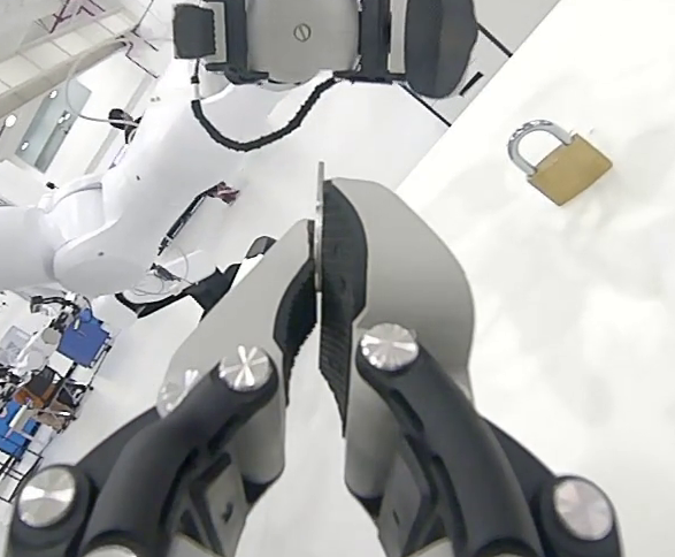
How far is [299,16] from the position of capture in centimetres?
25.9

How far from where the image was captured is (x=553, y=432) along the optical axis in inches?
11.83

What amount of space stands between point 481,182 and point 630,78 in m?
0.14

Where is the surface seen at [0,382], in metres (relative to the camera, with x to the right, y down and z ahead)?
(-3.096, 0.973, 4.891)

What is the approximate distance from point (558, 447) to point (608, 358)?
2.04 inches

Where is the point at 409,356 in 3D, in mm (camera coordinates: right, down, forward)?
(12, 12, 89)

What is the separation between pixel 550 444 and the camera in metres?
0.30

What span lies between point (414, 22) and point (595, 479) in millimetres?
225

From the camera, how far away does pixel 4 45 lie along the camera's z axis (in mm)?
5529

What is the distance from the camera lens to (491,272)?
419mm

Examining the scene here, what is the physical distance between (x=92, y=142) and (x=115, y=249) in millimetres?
6191

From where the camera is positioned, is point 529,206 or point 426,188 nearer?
point 529,206

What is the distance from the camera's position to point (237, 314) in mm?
103

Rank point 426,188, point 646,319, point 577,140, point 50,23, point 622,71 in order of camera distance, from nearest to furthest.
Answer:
point 646,319 < point 577,140 < point 622,71 < point 426,188 < point 50,23

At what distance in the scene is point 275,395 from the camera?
3.45 inches

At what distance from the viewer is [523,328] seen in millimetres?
359

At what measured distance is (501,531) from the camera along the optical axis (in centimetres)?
6.8

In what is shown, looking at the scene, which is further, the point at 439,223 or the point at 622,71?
the point at 439,223

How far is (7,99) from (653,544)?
670.0 centimetres

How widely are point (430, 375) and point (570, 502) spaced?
0.02m

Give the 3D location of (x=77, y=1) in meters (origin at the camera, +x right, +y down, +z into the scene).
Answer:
(-3.009, -3.256, 5.829)

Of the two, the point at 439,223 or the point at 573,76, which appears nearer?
the point at 573,76

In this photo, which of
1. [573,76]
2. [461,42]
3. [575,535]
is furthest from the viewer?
[573,76]
